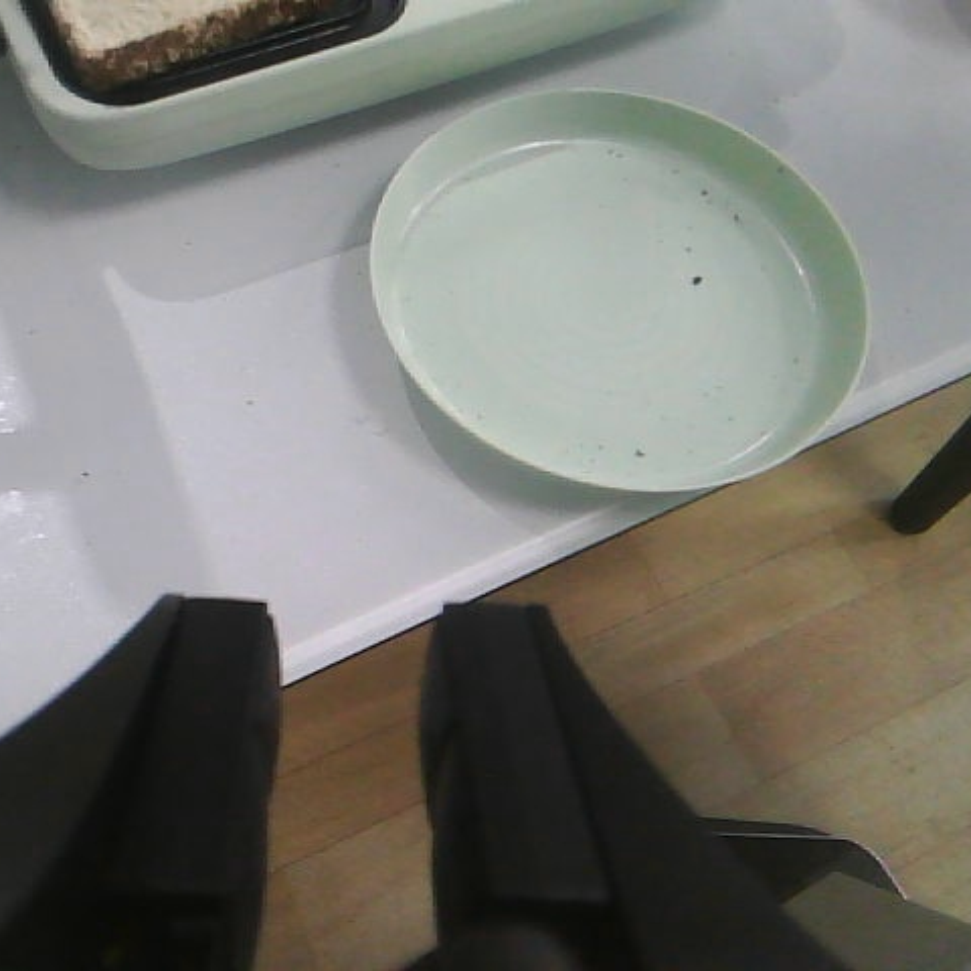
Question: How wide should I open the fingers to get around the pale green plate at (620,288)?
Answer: My estimate is 0.182 m.

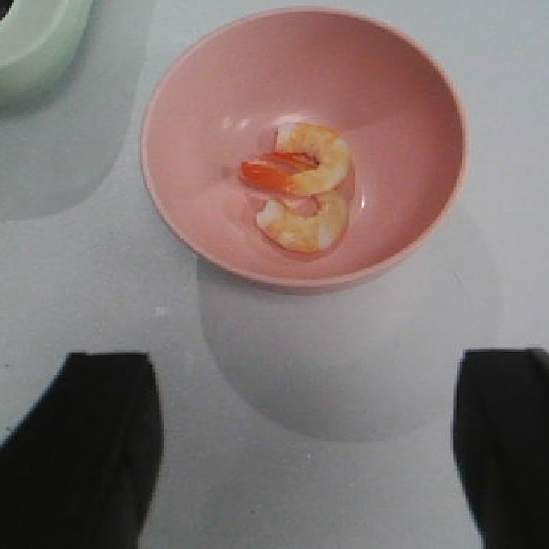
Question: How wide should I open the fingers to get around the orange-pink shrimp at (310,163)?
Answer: My estimate is 0.043 m.

